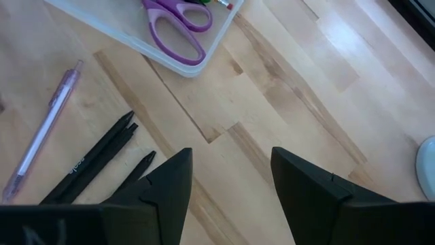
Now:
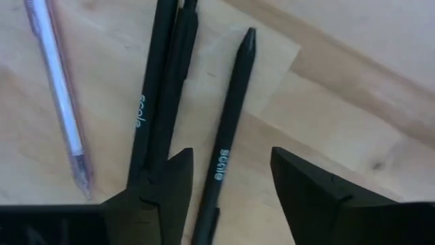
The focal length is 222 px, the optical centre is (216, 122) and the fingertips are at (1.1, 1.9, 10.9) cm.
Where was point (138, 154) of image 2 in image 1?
[58, 189]
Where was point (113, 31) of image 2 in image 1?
[89, 121]
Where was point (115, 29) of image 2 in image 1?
[91, 121]
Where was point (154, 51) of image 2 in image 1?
[104, 139]
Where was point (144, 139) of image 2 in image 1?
[67, 182]
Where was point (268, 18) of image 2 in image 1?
[164, 149]
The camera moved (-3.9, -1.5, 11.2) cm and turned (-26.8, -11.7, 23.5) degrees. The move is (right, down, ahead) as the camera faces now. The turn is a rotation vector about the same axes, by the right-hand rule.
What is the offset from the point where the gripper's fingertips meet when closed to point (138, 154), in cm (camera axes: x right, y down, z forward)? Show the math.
Match in image 1: (58, 189)
Lens distortion: small, but there's too little parallax to triangulate reliably
Estimated depth ≈ 12.1 cm
Right of the camera = (x - centre x) * depth / focal length = (138 - 216) * 12.1 / 222 = -4.3 cm
Down from the camera = (y - centre y) * depth / focal length = (154 - 122) * 12.1 / 222 = 1.7 cm
From the fingertips = (right, down, depth) - fingertips = (-4.3, 1.7, 12.1) - (1.1, 1.9, 10.9) = (-5.4, -0.2, 1.2) cm
Would closing now pinch that exact spot? no
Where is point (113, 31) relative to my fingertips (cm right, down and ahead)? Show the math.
Match in image 1: (89, 121)
Lens distortion: small, but there's too little parallax to triangulate reliably
Estimated depth ≈ 11.3 cm
Right of the camera = (x - centre x) * depth / focal length = (113 - 216) * 11.3 / 222 = -5.2 cm
Down from the camera = (y - centre y) * depth / focal length = (31 - 122) * 11.3 / 222 = -4.6 cm
From the fingertips = (right, down, depth) - fingertips = (-5.2, -4.6, 11.3) - (1.1, 1.9, 10.9) = (-6.3, -6.5, 0.4) cm
Would closing now pinch that exact spot? no
